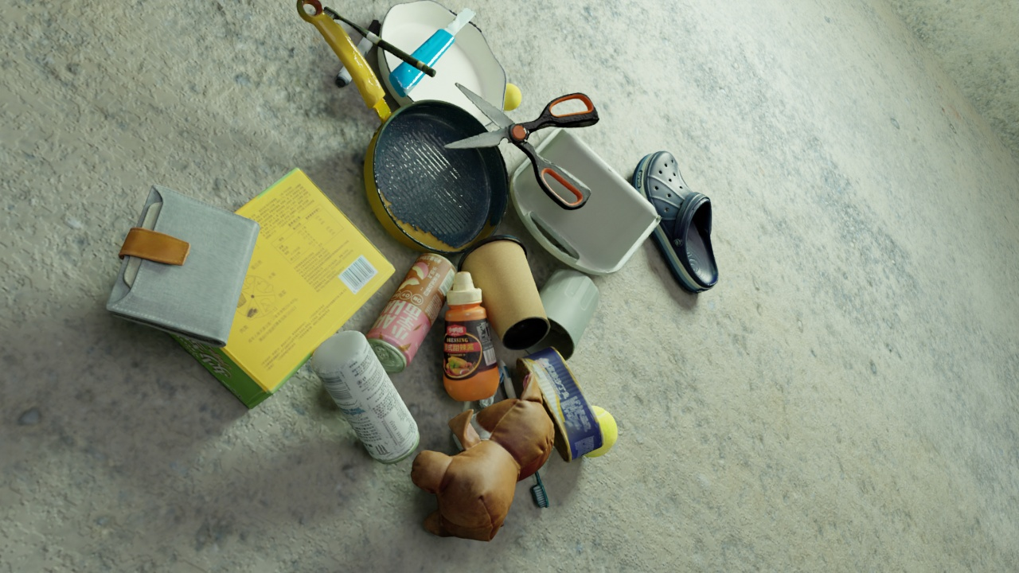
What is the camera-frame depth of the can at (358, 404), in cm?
74.2
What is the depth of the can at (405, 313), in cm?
85.0
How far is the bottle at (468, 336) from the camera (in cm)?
85.7
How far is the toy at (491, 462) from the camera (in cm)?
81.6
